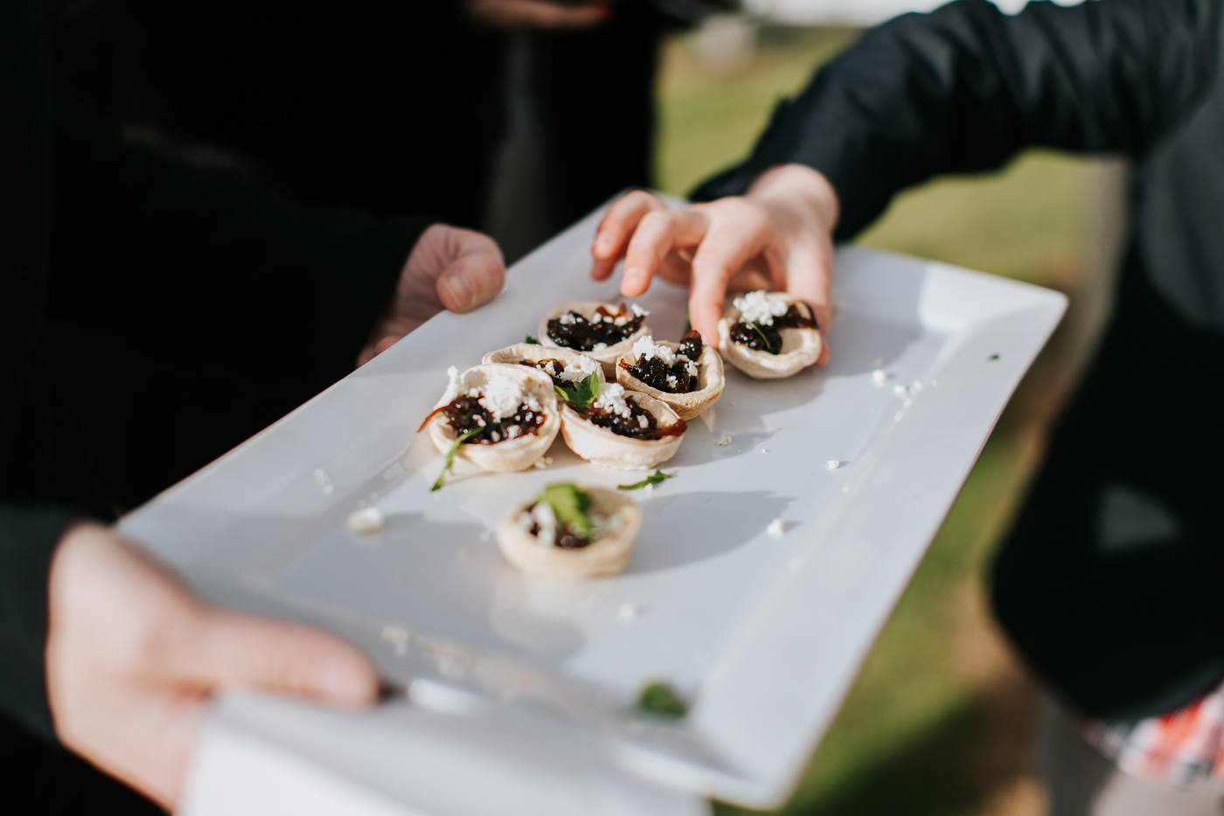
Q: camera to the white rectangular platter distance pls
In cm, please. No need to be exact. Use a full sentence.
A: From where the picture was taken, the white rectangular platter is about 38 cm away.
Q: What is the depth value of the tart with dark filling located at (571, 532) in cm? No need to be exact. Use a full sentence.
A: Seen from the camera, the tart with dark filling located at (571, 532) lies at a depth of 37 cm.
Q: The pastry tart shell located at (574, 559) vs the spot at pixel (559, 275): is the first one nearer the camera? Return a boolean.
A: True
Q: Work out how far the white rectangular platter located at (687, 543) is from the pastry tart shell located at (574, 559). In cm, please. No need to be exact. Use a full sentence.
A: The segment joining the white rectangular platter located at (687, 543) and the pastry tart shell located at (574, 559) has a length of 5 cm.
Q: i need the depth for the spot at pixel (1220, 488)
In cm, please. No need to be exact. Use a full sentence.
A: The camera sees the spot at pixel (1220, 488) at a depth of 50 cm.
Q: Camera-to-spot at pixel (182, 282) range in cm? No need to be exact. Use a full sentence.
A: The spot at pixel (182, 282) sits 47 cm from the camera.
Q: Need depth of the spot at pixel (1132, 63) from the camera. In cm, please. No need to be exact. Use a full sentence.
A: Relative to the camera, the spot at pixel (1132, 63) sits at a depth of 56 cm.
